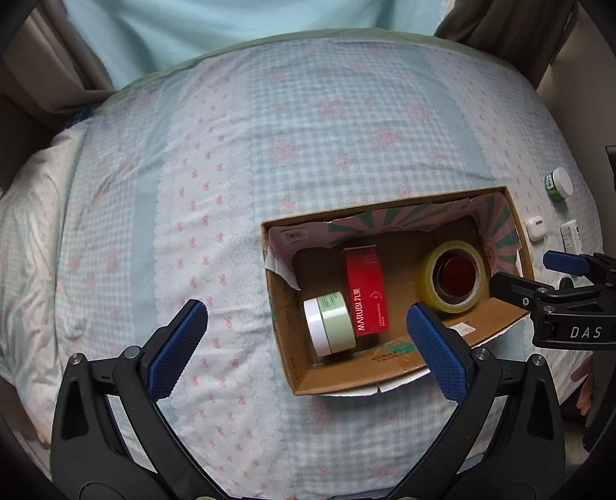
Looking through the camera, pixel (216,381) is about 27.3 centimetres away.
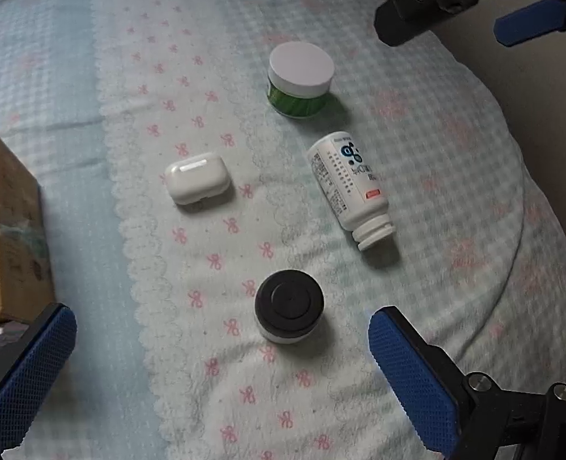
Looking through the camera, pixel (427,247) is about 33.0 centimetres away.
